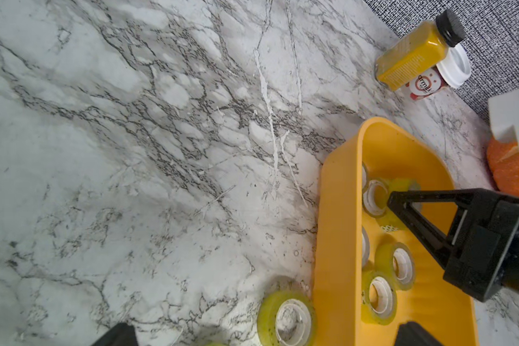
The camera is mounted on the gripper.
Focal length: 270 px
Q1. With respect to the gripper, is the roll at x=286, y=315 located on the left or on the right?
A1. Relative to my fingers, the roll at x=286, y=315 is on my right.

Q2. From the camera, how far is the roll at x=286, y=315? Give it in mm.
A2. The depth at the roll at x=286, y=315 is 228 mm.

Q3. From the end effector's own viewpoint, up or down to point at the jar at x=451, y=71?
A3. To point straight at the jar at x=451, y=71, the robot's hand shifts in its camera picture up.

Q4. Is the jar at x=451, y=71 left or right of the gripper, and by how much? Give it in mm.
A4. The left/right displacement of the jar at x=451, y=71 relative to the tool tip is 260 mm to the right.

Q5. Please report the distance between the lens and the jar at x=451, y=71. Give it in mm.
A5. Seen from the camera, the jar at x=451, y=71 lies at a depth of 372 mm.

